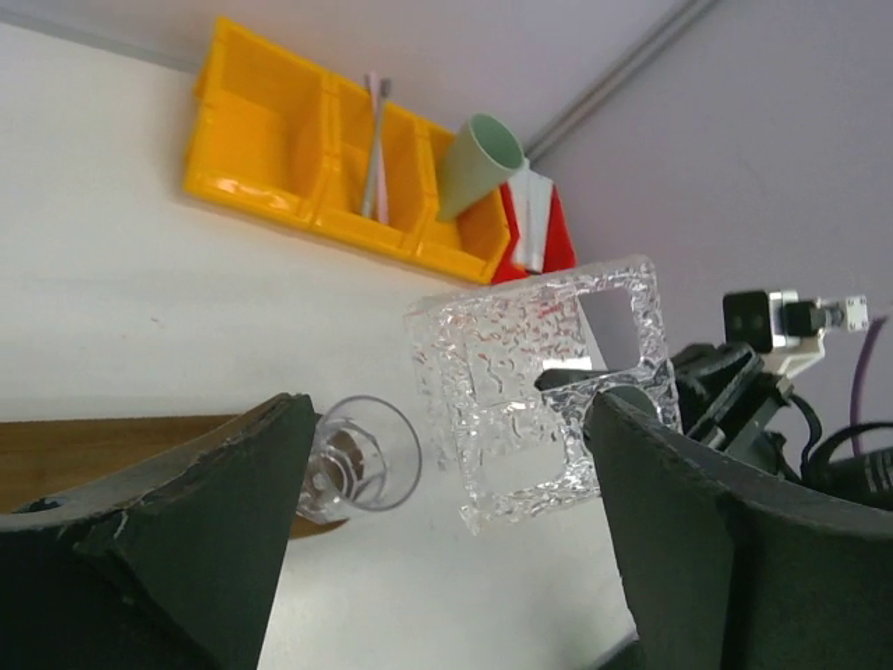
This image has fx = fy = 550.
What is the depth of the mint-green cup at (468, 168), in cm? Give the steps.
Real size ≈ 6.9 cm
Endpoints: (450, 146), (488, 192)
Apparent size = sqrt((488 - 450)^2 + (192 - 146)^2) = 60 px
Depth = focal length * real size / apparent size = 550 * 6.9 / 60 = 63.2 cm
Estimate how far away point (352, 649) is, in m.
0.43
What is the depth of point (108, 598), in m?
0.06
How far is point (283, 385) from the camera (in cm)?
49.1
